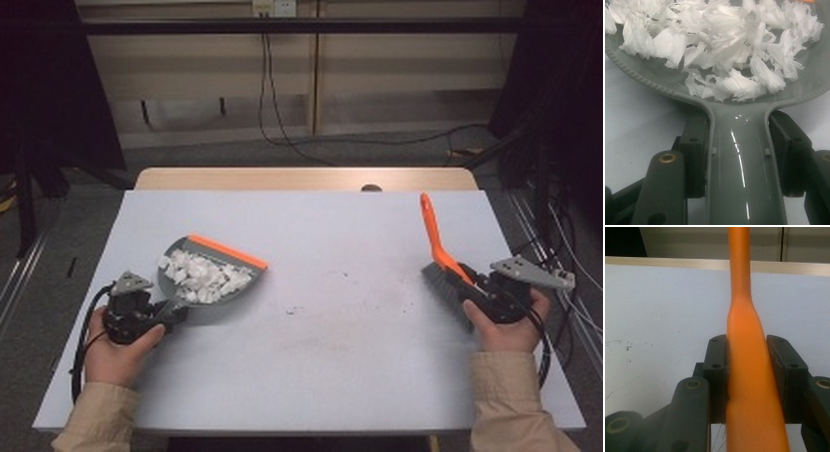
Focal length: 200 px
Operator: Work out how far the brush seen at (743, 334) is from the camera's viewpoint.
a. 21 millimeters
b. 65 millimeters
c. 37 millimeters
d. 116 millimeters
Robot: d. 116 millimeters
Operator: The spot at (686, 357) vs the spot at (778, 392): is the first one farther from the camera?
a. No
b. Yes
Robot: b. Yes
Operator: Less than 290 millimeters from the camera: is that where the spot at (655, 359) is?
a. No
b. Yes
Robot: b. Yes
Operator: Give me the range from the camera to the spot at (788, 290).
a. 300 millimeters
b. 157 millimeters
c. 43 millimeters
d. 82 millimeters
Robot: a. 300 millimeters
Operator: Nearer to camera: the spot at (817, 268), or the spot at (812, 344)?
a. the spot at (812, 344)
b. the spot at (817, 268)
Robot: a. the spot at (812, 344)
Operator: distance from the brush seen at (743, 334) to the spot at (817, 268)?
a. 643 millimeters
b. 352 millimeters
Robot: b. 352 millimeters
